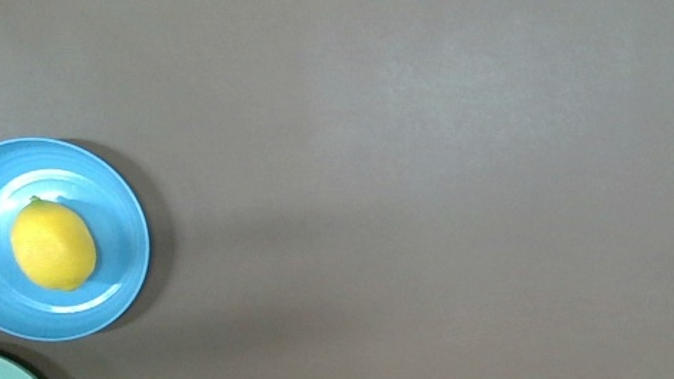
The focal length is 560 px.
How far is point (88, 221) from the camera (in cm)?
53.8
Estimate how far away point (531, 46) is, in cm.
54.8
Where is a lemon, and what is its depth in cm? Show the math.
Position in the image: (52, 243)
Edges: (20, 213), (85, 279)
Size in pixels = √((85 − 20)² + (279 − 213)²) = 93 px
Actual size ≈ 7.9 cm
Depth = focal length × actual size / size in pixels = 560 × 7.9 / 93 = 47.6 cm
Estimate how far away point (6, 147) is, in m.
0.511
